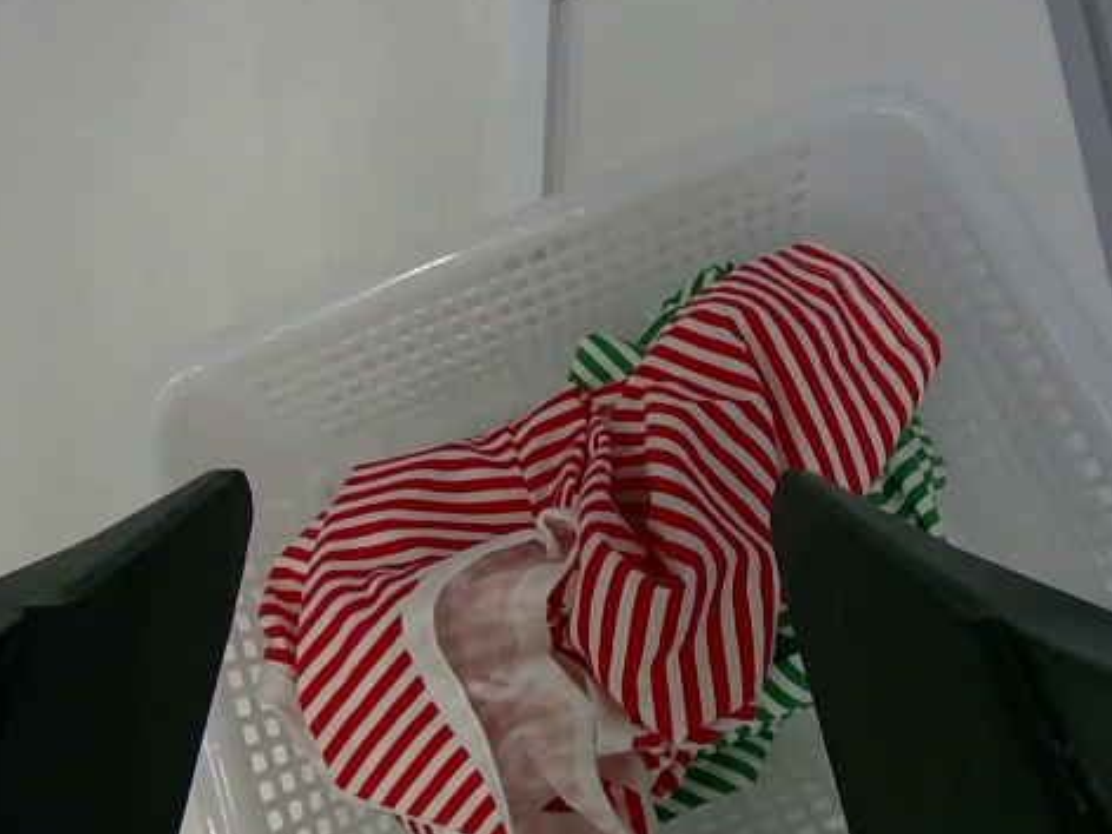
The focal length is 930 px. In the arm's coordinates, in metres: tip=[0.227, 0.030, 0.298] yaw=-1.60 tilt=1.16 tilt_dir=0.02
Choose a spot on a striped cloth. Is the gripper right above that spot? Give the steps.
Striped cloth: pixel (521, 620)
Spot straight below the gripper: (572, 571)
Error right in the image: about -0.019 m
Error up in the image: about -0.016 m
Image right, in the arm's axes = (cos(yaw), sin(yaw)) = (cos(-1.60), sin(-1.60)) = (-0.029, -1.000)
Image up, in the arm's axes = (-sin(yaw), cos(yaw)) = (1.000, -0.029)
Move = error right * image right + error up * image up = -0.019 * (-0.029, -1.000) + (-0.016) * (1.000, -0.029) = (-0.015, 0.019) m
Target = tip + move = (0.227, 0.030) + (-0.015, 0.019) = (0.212, 0.049) m
Distance to move = sqrt((-0.015)^2 + 0.019^2) = 0.024 m
Lined up (within 0.02 m)? 0.024 >= 0.02, so no
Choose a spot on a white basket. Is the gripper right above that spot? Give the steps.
White basket: pixel (1066, 491)
Spot straight below the gripper: (572, 571)
Error right in the image: about 0.182 m
Error up in the image: about 0.029 m
Image right, in the arm's axes = (cos(yaw), sin(yaw)) = (cos(-1.60), sin(-1.60)) = (-0.029, -1.000)
Image up, in the arm's axes = (-sin(yaw), cos(yaw)) = (1.000, -0.029)
Move = error right * image right + error up * image up = 0.182 * (-0.029, -1.000) + 0.029 * (1.000, -0.029) = (0.024, -0.183) m
Target = tip + move = (0.227, 0.030) + (0.024, -0.183) = (0.251, -0.153) m
Distance to move = sqrt(0.024^2 + (-0.183)^2) = 0.185 m
Lined up (within 0.02 m)? 0.185 >= 0.02, so no
